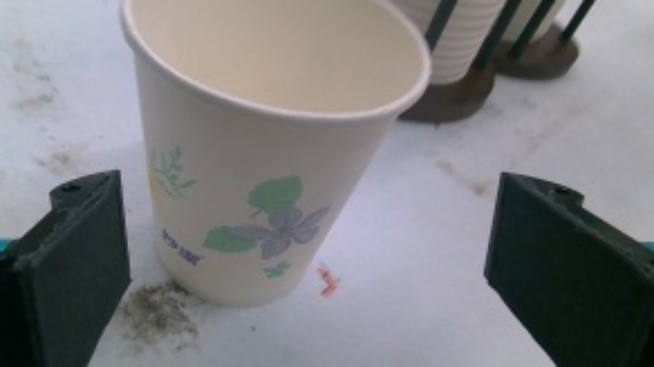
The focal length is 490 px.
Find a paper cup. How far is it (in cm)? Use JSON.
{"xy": [283, 59], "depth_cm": 14.7}
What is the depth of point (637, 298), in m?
0.067
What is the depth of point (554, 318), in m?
0.084
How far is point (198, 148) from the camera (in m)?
0.103
